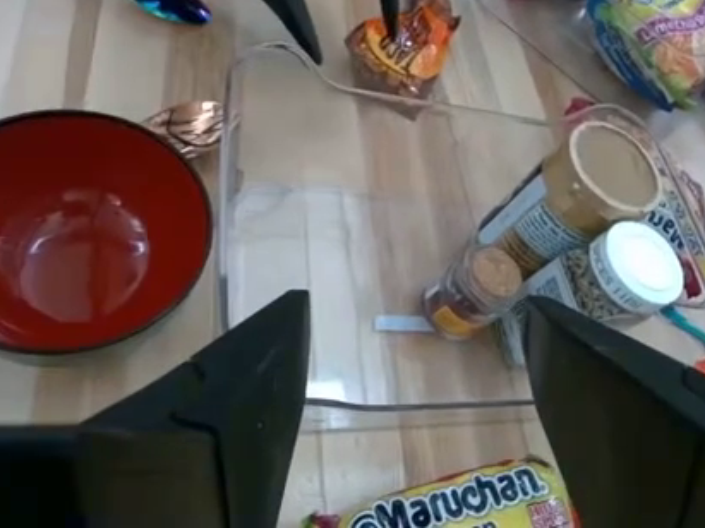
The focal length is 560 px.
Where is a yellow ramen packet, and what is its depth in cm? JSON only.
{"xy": [506, 494], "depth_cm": 26.0}
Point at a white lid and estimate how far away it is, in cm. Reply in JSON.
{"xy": [635, 251], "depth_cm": 27.0}
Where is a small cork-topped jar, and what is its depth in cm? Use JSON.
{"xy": [472, 295], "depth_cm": 30.1}
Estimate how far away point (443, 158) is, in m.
0.416
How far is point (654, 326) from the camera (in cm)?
40.3
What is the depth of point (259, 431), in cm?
7.3
